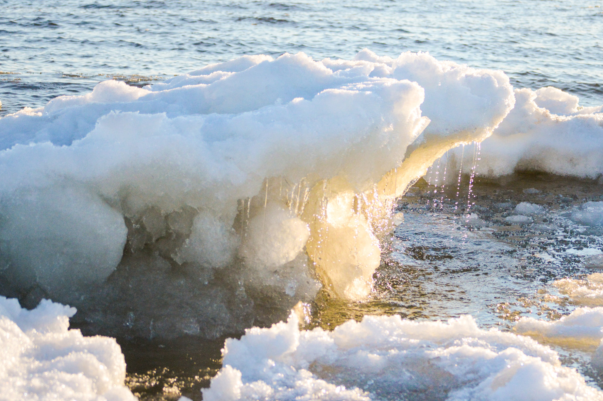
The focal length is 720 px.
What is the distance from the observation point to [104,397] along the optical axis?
2957 mm

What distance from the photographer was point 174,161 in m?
3.91

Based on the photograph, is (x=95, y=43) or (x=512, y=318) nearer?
(x=512, y=318)

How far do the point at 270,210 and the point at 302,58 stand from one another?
115cm

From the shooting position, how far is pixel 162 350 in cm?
389

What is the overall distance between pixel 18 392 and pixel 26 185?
4.34 feet

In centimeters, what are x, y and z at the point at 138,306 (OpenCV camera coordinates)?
(-93, 60, 412)

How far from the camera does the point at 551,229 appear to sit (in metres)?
6.21

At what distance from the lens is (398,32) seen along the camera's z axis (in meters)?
19.7

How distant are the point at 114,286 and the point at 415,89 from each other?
207 centimetres

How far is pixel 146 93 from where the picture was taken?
4.89 meters

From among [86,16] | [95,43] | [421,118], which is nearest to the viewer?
[421,118]

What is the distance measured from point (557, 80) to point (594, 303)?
1086 centimetres

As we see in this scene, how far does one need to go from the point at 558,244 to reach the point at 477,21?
17481mm

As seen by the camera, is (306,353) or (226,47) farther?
(226,47)

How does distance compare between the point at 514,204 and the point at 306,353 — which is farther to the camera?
the point at 514,204

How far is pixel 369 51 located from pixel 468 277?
1903mm

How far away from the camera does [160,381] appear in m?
3.57

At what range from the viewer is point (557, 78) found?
14635mm

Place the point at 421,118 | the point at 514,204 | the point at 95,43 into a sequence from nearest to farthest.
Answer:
the point at 421,118, the point at 514,204, the point at 95,43

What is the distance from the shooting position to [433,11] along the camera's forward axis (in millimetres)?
23616

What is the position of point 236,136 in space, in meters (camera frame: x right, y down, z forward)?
(-0.36, -0.36, 4.05)

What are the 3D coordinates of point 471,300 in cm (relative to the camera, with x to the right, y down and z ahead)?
(114, 67, 472)
